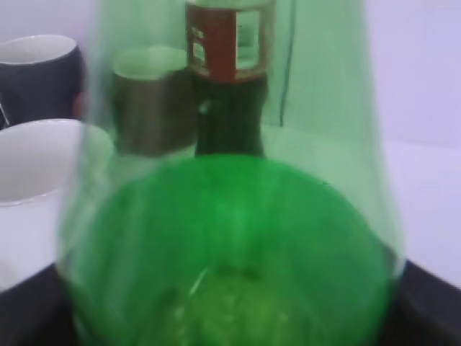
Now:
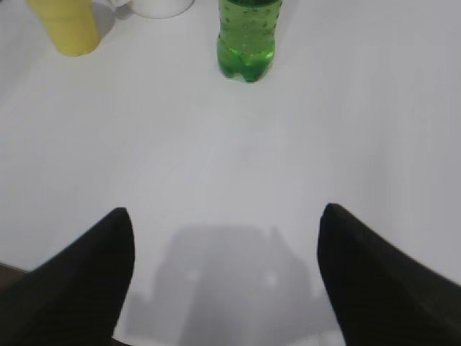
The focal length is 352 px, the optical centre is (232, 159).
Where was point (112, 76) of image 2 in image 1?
out of view
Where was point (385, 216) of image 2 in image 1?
out of view
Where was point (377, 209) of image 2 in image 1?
out of view
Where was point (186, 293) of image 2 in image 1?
out of view
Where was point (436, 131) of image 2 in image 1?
out of view
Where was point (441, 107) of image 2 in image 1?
out of view
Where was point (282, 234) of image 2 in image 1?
out of view
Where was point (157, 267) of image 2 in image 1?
out of view
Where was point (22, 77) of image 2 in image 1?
out of view
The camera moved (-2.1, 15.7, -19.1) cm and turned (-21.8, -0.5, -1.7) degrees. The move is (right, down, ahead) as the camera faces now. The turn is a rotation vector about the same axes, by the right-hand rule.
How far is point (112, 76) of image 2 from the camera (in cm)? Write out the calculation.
In image 1: out of view, so can't triangulate
Depth by eye ≈ 34.1 cm
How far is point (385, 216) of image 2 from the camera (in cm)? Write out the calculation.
In image 1: out of view, so can't triangulate
Depth by eye ≈ 26.8 cm
